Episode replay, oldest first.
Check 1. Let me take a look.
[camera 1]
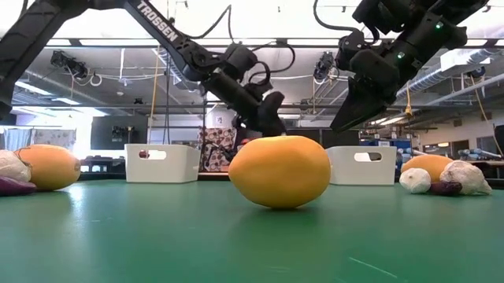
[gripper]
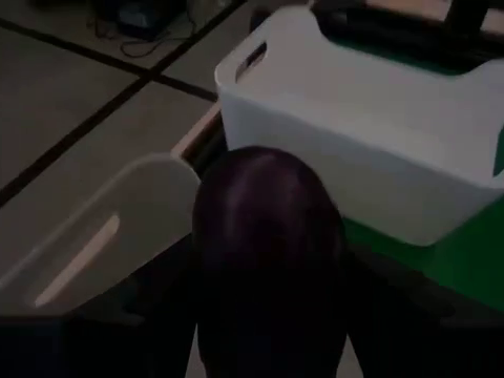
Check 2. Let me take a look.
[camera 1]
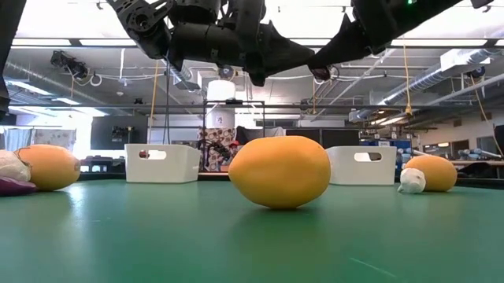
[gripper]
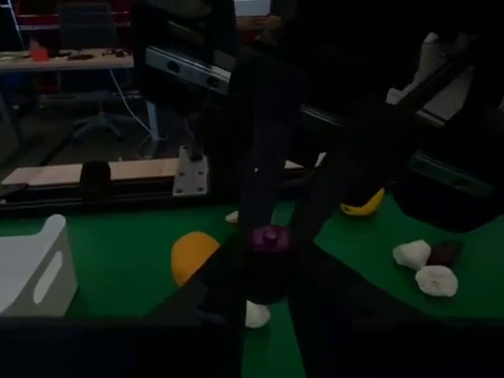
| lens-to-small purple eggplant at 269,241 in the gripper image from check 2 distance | 9.8 centimeters. |
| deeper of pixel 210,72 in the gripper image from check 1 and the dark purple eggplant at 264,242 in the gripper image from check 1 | Pixel 210,72 in the gripper image from check 1. |
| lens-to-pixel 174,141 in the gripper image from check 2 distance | 277.1 centimeters. |
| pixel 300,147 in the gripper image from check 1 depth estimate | 22.9 centimeters. |
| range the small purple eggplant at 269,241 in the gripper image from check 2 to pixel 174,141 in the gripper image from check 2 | 277.7 centimeters. |
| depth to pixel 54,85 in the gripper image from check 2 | 306.3 centimeters. |
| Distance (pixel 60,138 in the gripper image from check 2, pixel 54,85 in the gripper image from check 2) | 53.7 centimeters. |
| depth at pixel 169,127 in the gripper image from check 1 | 154.8 centimeters. |
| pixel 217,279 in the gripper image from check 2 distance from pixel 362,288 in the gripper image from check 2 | 3.0 centimeters. |
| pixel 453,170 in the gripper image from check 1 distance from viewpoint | 18.5 centimeters. |
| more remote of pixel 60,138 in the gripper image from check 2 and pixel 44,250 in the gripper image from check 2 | Pixel 60,138 in the gripper image from check 2. |
